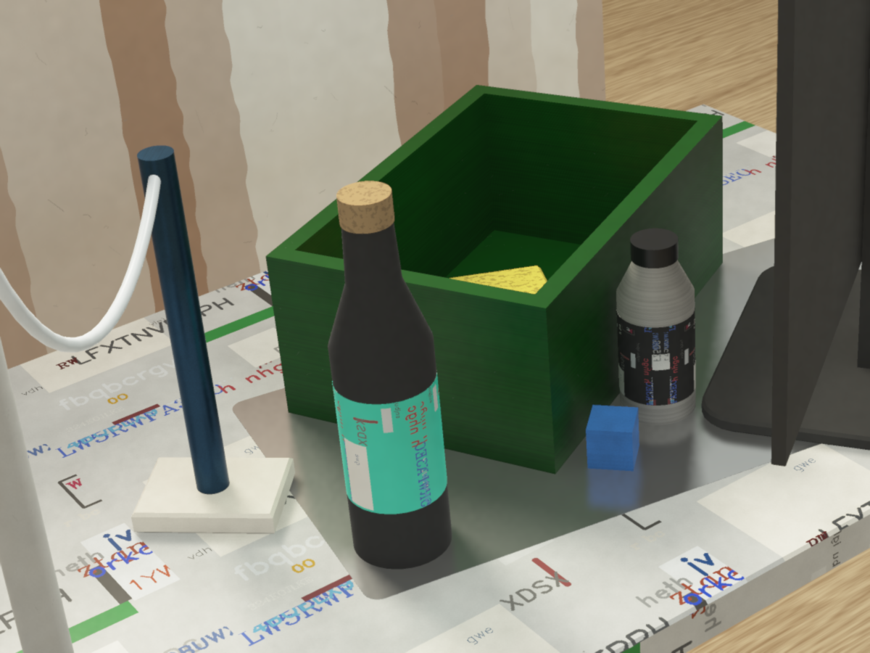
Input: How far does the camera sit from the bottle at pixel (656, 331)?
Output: Estimated at 112.2 centimeters.
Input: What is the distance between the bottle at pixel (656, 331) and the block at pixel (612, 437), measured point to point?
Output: Straight line: 7.4 centimeters.
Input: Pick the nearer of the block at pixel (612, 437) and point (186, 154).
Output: The nearer one is the block at pixel (612, 437).
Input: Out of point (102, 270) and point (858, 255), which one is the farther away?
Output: Point (102, 270) is the farther one.
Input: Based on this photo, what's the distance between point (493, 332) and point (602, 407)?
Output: I get 9.4 centimeters.
